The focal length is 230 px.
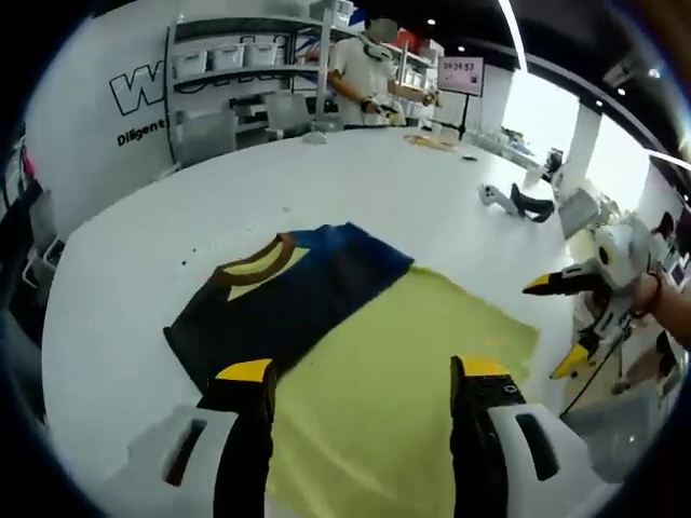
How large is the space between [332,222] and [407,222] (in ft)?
0.497

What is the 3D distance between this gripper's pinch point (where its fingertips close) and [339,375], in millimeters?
115

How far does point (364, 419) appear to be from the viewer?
181mm

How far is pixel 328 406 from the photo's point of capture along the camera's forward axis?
18.9cm

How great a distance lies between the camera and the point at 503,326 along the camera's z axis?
0.269 m

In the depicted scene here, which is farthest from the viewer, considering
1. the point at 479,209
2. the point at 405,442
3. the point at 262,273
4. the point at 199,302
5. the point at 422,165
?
the point at 422,165

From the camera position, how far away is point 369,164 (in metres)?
0.699

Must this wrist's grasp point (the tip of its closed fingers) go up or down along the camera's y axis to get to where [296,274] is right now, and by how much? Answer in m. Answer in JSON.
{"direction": "up", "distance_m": 0.028}

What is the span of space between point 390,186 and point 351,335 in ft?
1.459

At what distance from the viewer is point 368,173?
2.096 feet

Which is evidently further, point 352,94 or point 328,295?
point 352,94

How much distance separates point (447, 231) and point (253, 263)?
14.59 inches

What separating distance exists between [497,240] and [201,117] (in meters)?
1.934

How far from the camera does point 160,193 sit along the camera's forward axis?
50.7cm

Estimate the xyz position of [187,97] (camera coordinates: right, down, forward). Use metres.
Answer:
(-1.609, -1.586, 1.377)

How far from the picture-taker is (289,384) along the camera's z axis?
20.1 centimetres

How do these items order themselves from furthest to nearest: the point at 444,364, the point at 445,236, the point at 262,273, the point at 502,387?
the point at 445,236 → the point at 262,273 → the point at 444,364 → the point at 502,387

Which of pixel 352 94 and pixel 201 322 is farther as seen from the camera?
pixel 352 94

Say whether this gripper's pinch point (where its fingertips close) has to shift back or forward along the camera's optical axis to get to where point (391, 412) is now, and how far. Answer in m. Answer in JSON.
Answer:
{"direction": "forward", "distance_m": 0.063}

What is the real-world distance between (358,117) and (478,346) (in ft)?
4.525

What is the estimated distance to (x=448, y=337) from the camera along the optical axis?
10.14 inches

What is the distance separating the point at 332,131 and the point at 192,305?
2004 millimetres

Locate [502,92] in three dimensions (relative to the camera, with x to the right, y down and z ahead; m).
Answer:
(3.372, -3.703, 3.195)

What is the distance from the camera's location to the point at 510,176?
94.6cm

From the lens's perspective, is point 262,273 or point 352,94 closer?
point 262,273

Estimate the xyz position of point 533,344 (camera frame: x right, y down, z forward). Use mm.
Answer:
(274, 129, 243)

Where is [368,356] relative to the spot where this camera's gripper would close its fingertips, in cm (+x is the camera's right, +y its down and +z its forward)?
(2.2, 5.7, 11.0)
